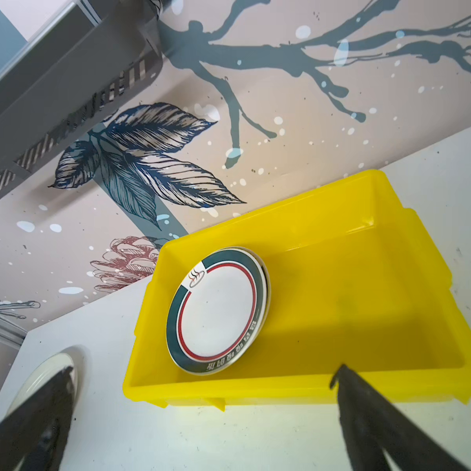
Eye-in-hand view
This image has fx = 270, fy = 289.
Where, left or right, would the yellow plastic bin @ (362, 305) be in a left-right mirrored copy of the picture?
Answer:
Left
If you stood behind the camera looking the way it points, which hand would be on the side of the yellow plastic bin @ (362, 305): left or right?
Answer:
Right
